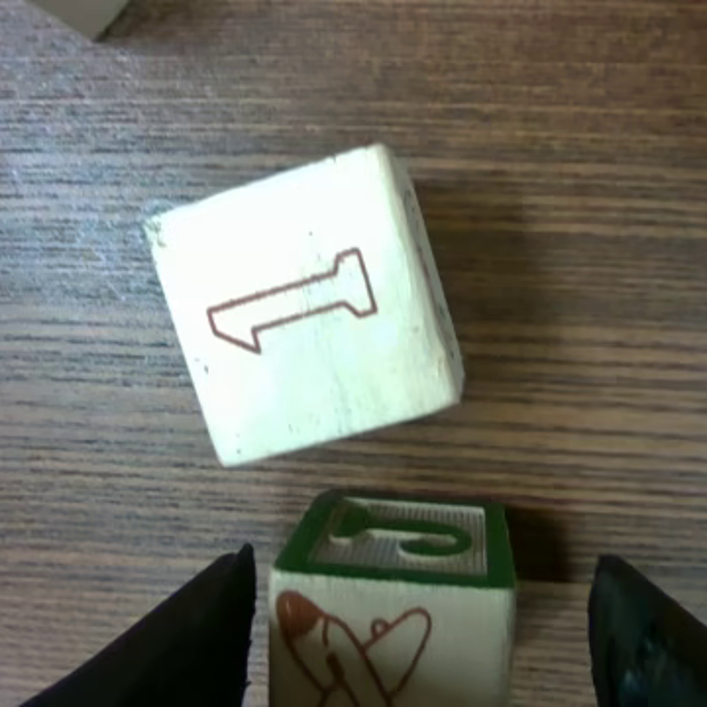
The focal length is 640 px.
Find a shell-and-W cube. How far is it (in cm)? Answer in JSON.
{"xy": [395, 568], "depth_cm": 8.0}
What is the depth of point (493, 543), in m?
0.089
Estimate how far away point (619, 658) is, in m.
0.081
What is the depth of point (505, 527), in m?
0.094
